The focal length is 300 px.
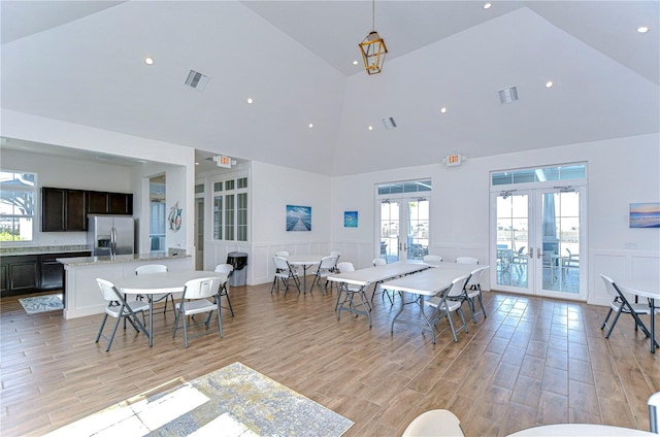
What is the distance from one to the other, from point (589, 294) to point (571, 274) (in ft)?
1.38

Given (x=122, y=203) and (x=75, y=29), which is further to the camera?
(x=122, y=203)

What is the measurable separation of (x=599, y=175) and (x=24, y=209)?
11.8m

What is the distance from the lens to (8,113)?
4.04 metres

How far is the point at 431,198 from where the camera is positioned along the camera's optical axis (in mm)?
7336

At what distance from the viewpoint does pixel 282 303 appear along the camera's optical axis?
547 centimetres

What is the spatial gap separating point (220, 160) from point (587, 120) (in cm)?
709

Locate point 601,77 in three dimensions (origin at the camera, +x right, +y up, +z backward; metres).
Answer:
(4.24, 2.20, -4.61)

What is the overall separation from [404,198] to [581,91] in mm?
4005

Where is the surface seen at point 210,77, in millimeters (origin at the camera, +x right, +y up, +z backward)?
(-1945, 2299, -4824)

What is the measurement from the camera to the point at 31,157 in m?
6.67

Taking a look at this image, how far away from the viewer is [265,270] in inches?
289

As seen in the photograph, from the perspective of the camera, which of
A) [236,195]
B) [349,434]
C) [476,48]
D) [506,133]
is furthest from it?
[236,195]

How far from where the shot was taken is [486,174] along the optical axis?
661 centimetres

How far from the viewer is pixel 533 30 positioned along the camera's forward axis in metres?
4.33

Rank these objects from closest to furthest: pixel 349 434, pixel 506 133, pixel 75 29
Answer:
pixel 349 434 < pixel 75 29 < pixel 506 133

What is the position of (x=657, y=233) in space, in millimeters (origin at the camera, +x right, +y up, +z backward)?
(5512, -252, -4973)

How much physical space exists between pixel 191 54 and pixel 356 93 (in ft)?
11.1

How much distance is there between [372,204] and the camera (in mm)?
8375

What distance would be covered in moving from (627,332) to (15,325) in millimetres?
8489

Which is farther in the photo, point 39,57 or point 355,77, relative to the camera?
point 355,77

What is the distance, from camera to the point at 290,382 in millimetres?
2721

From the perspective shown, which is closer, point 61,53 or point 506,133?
point 61,53
